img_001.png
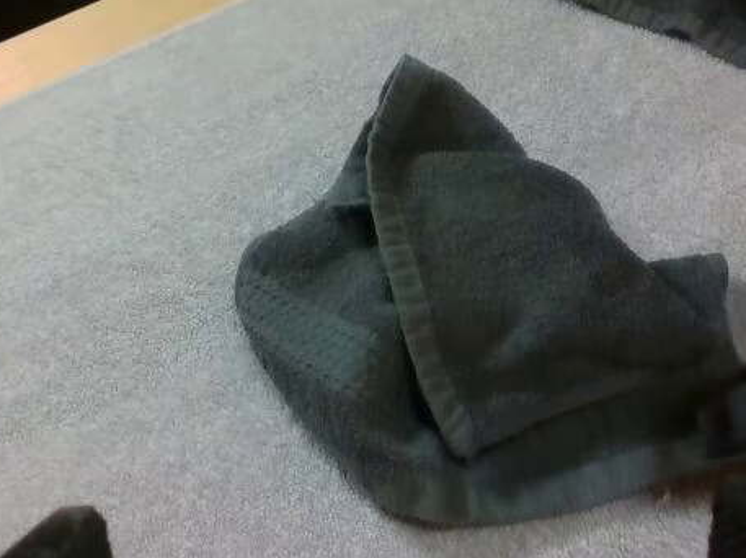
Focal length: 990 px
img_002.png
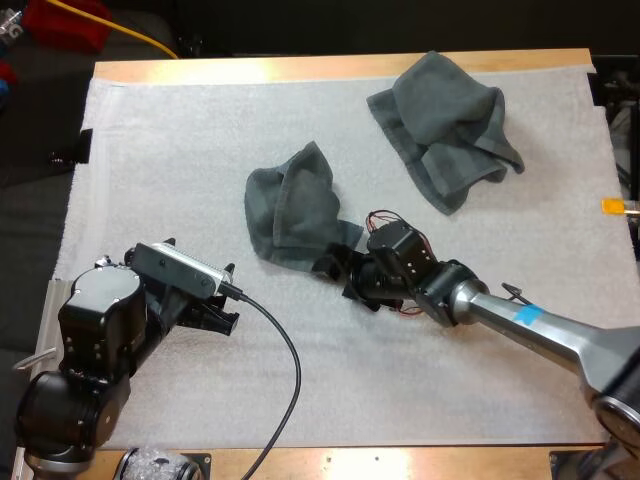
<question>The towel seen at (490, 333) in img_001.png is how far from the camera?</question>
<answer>15.7 inches</answer>
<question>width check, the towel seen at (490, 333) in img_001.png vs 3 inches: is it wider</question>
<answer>yes</answer>
